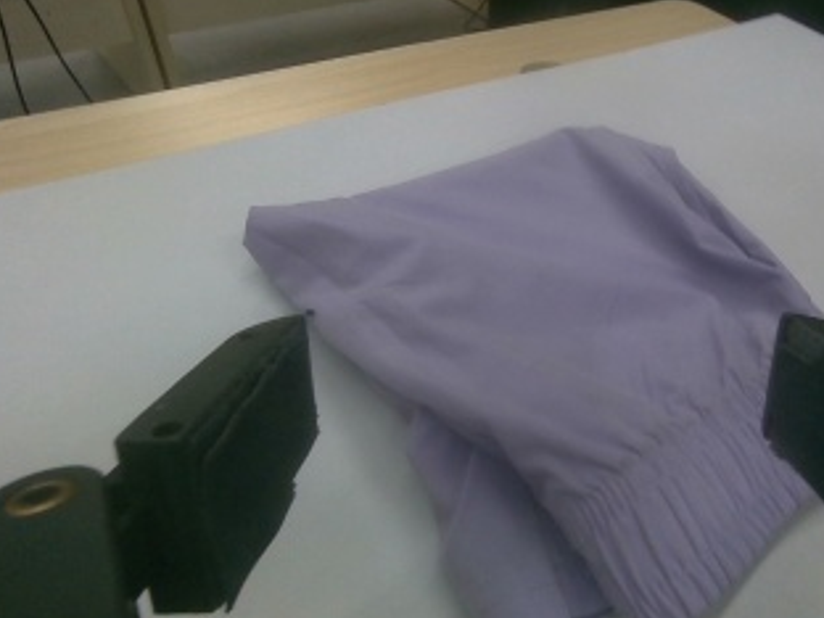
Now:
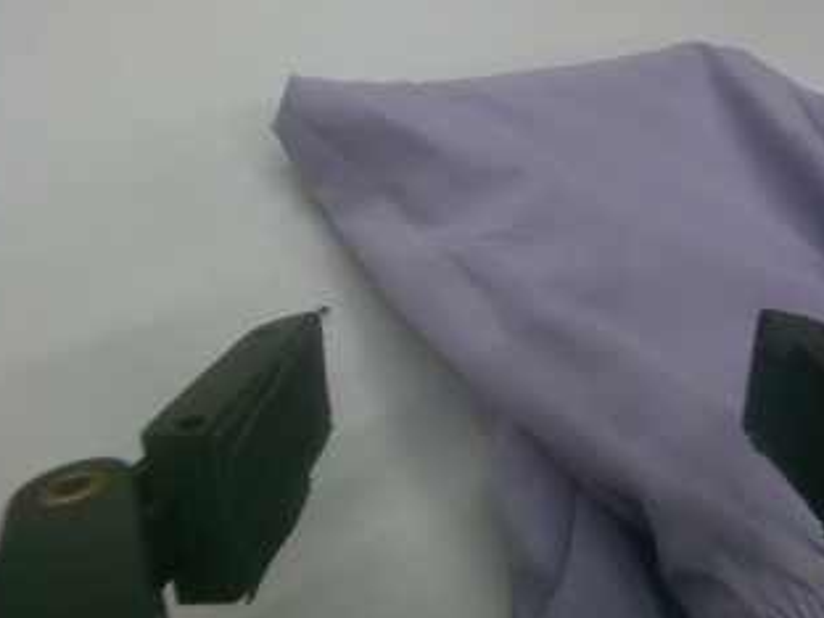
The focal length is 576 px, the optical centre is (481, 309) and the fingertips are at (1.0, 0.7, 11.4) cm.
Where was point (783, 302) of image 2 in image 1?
[646, 302]
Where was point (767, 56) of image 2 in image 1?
[624, 125]
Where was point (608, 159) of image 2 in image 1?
[491, 225]
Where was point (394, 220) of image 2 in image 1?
[330, 289]
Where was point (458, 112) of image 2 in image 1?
[376, 209]
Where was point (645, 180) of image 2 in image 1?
[521, 234]
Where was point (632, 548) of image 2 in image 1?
[522, 491]
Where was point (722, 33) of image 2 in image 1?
[592, 116]
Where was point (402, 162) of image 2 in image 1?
[331, 249]
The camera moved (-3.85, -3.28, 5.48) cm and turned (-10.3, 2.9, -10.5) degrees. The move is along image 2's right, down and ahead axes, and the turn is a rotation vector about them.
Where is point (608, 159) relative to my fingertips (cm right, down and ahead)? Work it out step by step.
Match in image 1: (491, 225)
Lens distortion: small
Corrected for the turn = (491, 225) rotated by (10.3, -2.9, 10.5) degrees = (487, 117)
Disparity in x = 487 − 608 = -121 px
Pixels from centre = 487 − 481 = 6 px
Depth = (focal length × move right − pixels from centre × move ahead) / disparity = (576 × (-3.85) − 6 × 5.48) / (-121) = (-2217.6 − 32.88) / (-121) = -2250.48 / (-121) = 18.6 cm
Right of the camera = (x − centre x) × depth / focal length = (608 − 481) × 18.6 / 576 = 4.1 cm
Down from the camera = (y − centre y) × depth / focal length = (159 − 309) × 18.6 / 576 = -4.8 cm
Offset = (right, down, depth) − fingertips = (4.1, -4.8, 18.6) − (1.0, 0.7, 11.4) = (3.1, -5.5, 7.2) cm
Between the fingers? no
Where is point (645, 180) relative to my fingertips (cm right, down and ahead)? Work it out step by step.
Match in image 1: (521, 234)
Lens distortion: small
Corrected for the turn = (521, 234) rotated by (10.3, -2.9, 10.5) degrees = (516, 132)
Disparity in x = 516 − 645 = -129 px
Pixels from centre = 516 − 481 = 35 px
Depth = (focal length × move right − pixels from centre × move ahead) / disparity = (576 × (-3.85) − 35 × 5.48) / (-129) = (-2217.6 − 191.8) / (-129) = -2409.4 / (-129) = 18.7 cm
Right of the camera = (x − centre x) × depth / focal length = (645 − 481) × 18.7 / 576 = 5.3 cm
Down from the camera = (y − centre y) × depth / focal length = (180 − 309) × 18.7 / 576 = -4.2 cm
Offset = (right, down, depth) − fingertips = (5.3, -4.2, 18.7) − (1.0, 0.7, 11.4) = (4.3, -4.9, 7.3) cm
Between the fingers? no
